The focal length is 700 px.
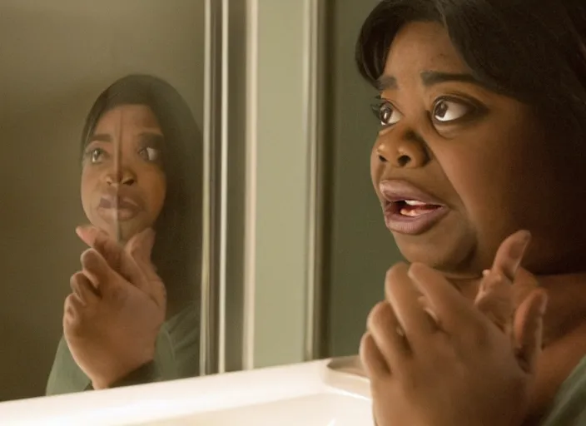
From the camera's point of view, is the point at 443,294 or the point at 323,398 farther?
the point at 323,398

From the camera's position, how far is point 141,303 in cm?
107

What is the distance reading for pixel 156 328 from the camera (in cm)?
108

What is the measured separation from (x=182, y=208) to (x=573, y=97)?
60cm

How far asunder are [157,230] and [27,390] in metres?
0.29

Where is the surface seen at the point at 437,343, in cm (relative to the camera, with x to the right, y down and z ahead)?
(17, 15, 81)

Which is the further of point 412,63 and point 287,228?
point 287,228

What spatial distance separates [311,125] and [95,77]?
13.6 inches

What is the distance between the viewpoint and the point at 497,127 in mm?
792

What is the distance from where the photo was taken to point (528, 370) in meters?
0.76

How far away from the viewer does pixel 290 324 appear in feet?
3.86

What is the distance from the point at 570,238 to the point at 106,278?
25.5 inches

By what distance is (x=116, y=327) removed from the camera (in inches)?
41.4

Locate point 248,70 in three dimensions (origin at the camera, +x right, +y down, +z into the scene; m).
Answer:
(-0.07, -0.23, 1.14)

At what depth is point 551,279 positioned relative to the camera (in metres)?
0.76

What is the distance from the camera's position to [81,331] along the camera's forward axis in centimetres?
102

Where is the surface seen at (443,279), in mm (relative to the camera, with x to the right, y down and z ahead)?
(181, 81, 841)

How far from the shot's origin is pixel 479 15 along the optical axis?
0.80 metres

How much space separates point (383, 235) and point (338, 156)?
176 millimetres

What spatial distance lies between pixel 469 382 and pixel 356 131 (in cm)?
41
